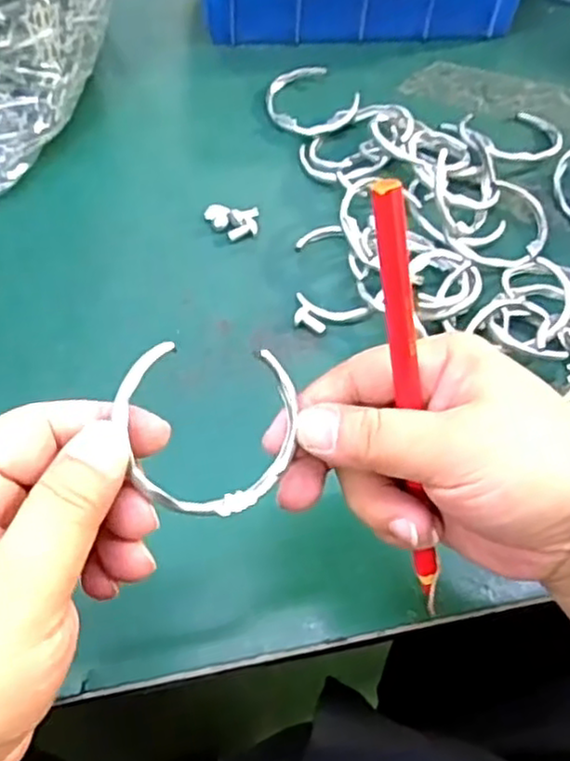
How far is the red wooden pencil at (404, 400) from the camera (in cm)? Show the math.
Edge pixels: (382, 177), (431, 611)
True span across the line of sight ≈ 14.7 cm
Span in the image = √((431 - 382)² + (611 - 177)²) = 437 px
Focal length ≈ 720 px
Depth = focal length × true span / span in the image = 720 × 14.7 / 437 = 24.2 cm
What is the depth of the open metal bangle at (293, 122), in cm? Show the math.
Edge pixels: (264, 102), (359, 102)
True span across the line of sight ≈ 6.4 cm
Span in the image = 359 - 264 = 95 px
Depth = focal length × true span / span in the image = 720 × 6.4 / 95 = 48.5 cm
